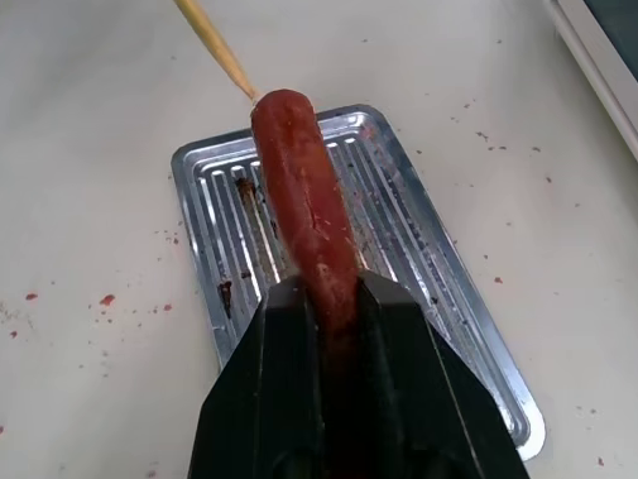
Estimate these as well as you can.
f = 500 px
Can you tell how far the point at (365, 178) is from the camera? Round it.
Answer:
approx. 12 inches
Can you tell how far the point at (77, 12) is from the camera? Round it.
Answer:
approx. 14 inches
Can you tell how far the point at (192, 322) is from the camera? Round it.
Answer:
approx. 10 inches
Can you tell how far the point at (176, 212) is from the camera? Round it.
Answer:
approx. 11 inches
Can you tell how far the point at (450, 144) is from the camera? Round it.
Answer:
approx. 13 inches
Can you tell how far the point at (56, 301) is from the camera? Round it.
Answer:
approx. 10 inches
